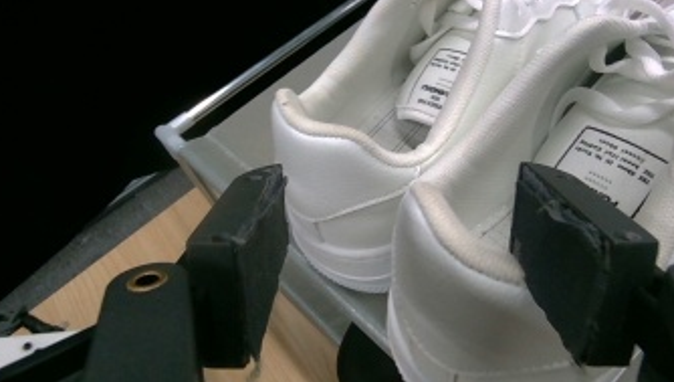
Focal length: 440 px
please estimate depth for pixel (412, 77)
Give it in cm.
23 cm.

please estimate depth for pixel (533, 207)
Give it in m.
0.09 m.

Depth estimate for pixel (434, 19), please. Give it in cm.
23 cm.

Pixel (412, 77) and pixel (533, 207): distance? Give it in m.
0.16 m.

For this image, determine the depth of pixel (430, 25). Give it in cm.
23 cm.

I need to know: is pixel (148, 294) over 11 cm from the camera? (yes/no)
No.

